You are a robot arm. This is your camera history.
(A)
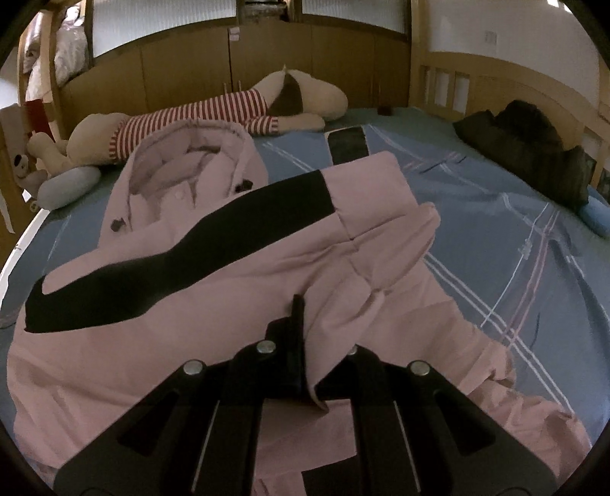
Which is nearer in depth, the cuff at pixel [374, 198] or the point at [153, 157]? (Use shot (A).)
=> the cuff at pixel [374, 198]
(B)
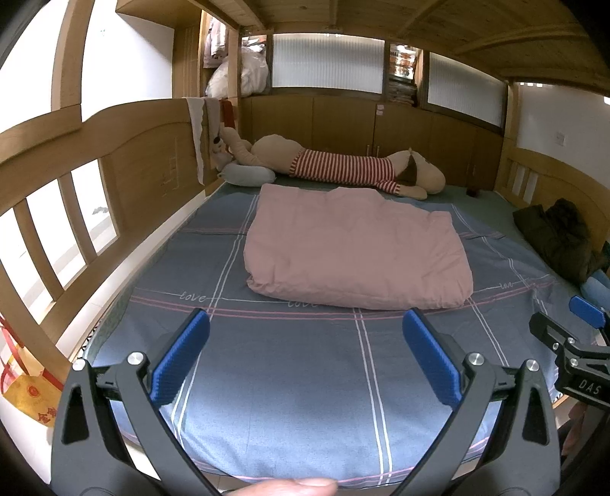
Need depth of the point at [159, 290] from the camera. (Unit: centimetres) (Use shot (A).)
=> 12.2 cm
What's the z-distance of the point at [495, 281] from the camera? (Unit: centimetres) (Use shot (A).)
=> 21.9 cm
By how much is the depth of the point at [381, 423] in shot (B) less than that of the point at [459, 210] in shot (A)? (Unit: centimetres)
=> 7.1 cm
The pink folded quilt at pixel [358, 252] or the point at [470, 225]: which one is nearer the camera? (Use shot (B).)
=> the pink folded quilt at pixel [358, 252]
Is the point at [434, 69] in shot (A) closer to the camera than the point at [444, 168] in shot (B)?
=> yep
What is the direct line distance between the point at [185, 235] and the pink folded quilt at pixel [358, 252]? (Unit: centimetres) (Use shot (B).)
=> 56.1 cm
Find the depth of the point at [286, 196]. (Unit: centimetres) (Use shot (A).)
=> 13.6 cm
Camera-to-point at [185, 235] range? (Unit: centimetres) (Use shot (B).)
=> 70.6 cm
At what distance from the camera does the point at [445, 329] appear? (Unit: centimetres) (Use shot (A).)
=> 11.8 cm
